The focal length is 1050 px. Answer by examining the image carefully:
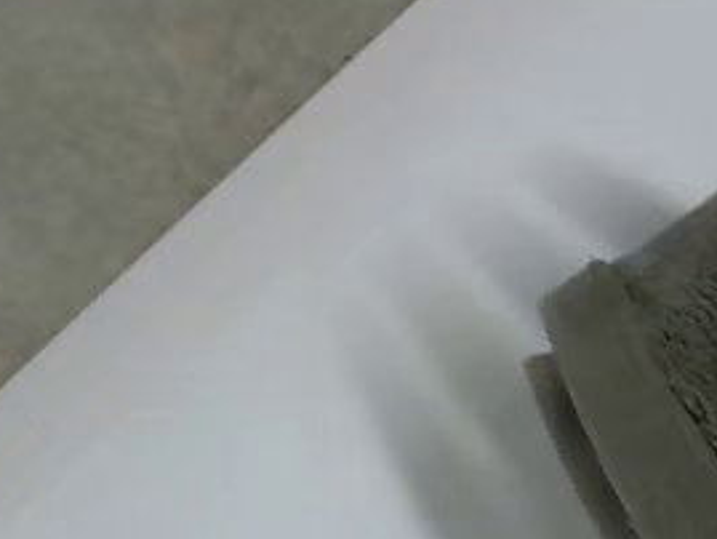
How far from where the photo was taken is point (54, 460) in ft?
1.548

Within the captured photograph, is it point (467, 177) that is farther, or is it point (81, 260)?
point (81, 260)

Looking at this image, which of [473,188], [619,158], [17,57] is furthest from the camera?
[17,57]

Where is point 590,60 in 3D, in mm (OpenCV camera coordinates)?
(84, -76, 370)

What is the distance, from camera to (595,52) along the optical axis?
14.62 inches

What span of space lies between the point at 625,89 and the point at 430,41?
17.9 centimetres

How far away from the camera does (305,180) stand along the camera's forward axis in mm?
490

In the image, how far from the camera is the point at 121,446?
0.435 metres

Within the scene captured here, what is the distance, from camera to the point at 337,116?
52.1 cm

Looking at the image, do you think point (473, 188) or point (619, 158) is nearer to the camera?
point (619, 158)

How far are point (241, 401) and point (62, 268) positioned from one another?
0.225m

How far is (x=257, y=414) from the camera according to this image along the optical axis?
373 mm

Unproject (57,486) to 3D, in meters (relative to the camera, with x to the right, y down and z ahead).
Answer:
(-0.120, 0.087, 0.452)

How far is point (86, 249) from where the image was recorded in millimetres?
574

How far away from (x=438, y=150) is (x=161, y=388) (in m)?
0.149

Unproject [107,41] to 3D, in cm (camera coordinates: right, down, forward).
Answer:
(-12.7, -11.7, 53.8)

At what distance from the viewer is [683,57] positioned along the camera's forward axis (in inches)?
12.80

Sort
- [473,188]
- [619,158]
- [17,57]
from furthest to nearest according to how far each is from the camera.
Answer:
[17,57] > [473,188] > [619,158]

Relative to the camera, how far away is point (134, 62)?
54.5 centimetres

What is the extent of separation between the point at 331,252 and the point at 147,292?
0.153 meters

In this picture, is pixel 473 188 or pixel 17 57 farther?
pixel 17 57

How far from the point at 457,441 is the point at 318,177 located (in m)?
0.221

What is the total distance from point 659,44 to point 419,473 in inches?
6.45
